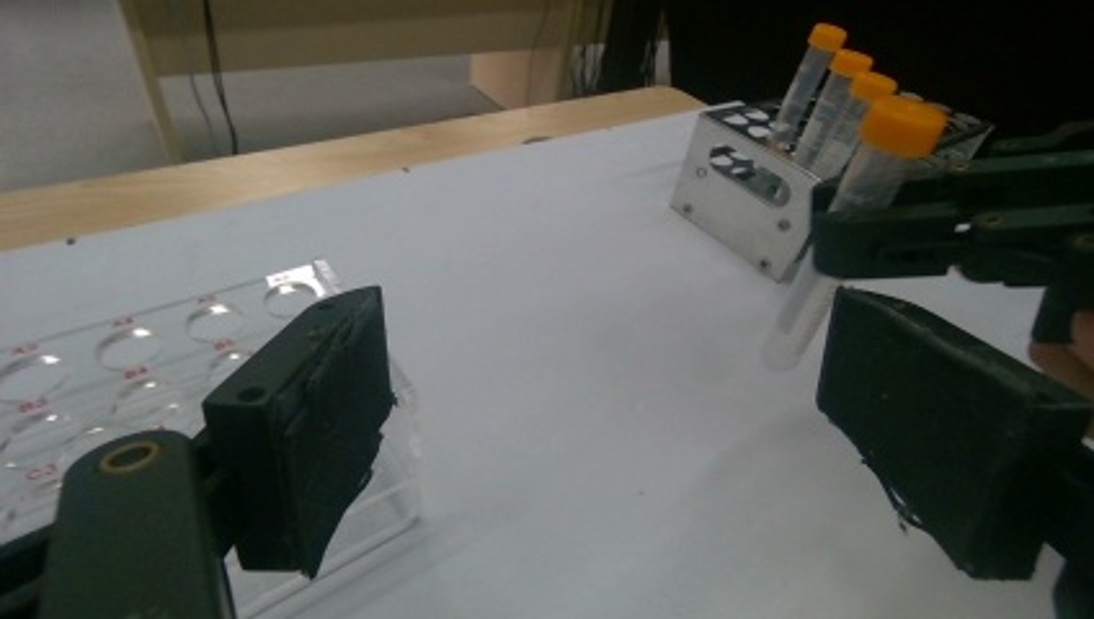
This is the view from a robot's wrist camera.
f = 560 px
How wide is the orange cap at [901, 122] where the fingers would close on it? Measure in cm. Just the number. 2.1
What's the z-distance of the orange cap at [901, 122] from the camera? Measure in cm. Just the number. 16.2
